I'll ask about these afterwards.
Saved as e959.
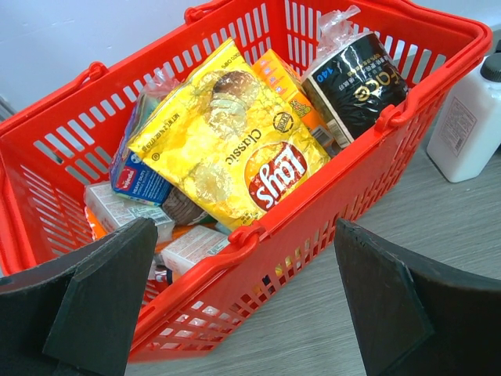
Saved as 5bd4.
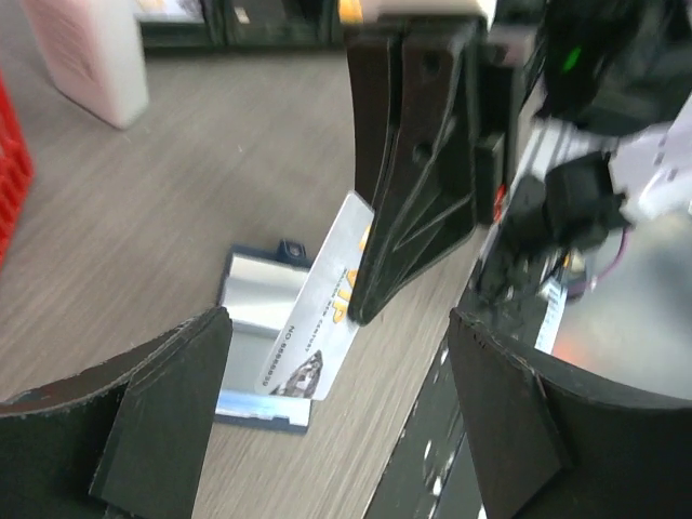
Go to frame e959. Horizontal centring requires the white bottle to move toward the left.
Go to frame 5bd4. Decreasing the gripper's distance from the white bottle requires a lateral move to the left.
